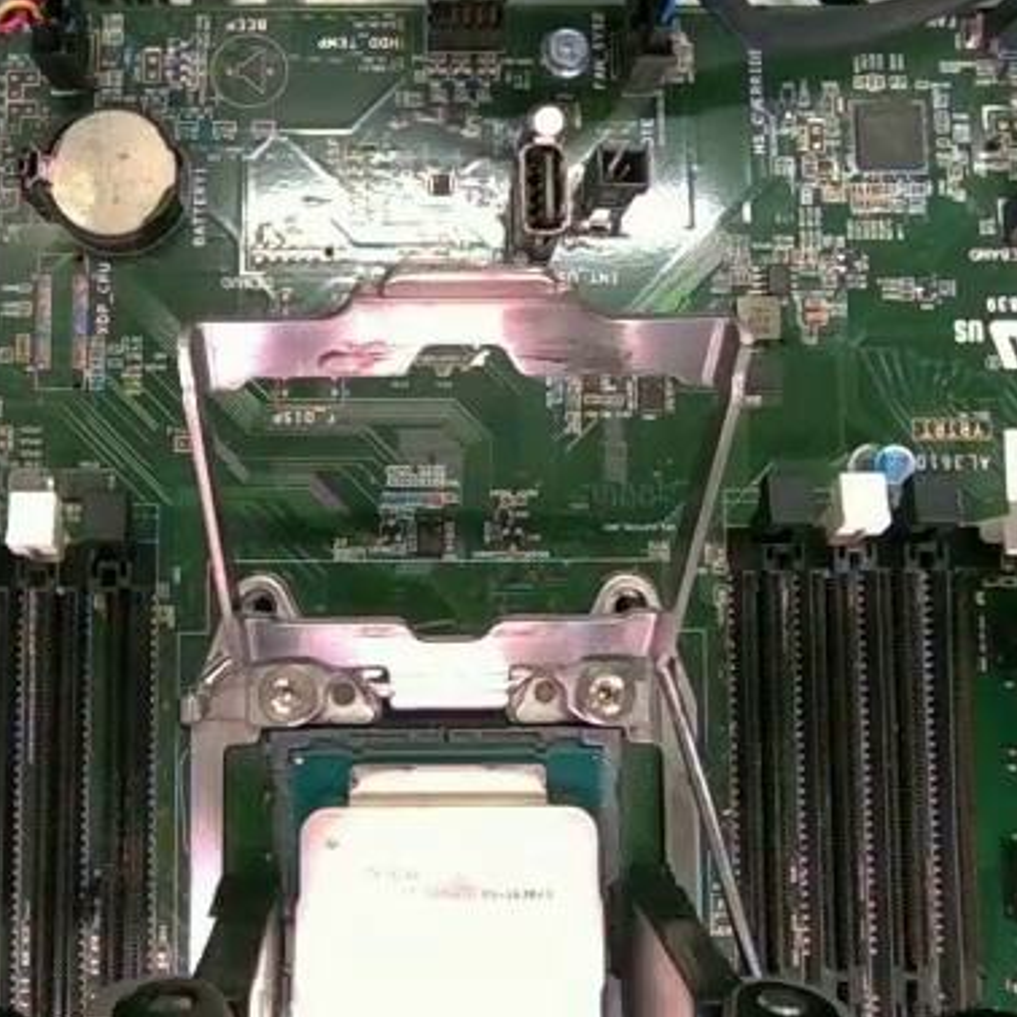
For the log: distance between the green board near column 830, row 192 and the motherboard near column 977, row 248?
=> 2.5 cm
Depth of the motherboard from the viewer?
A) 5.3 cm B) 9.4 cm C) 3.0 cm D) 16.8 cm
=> D)
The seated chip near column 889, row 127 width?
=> 1.2 cm
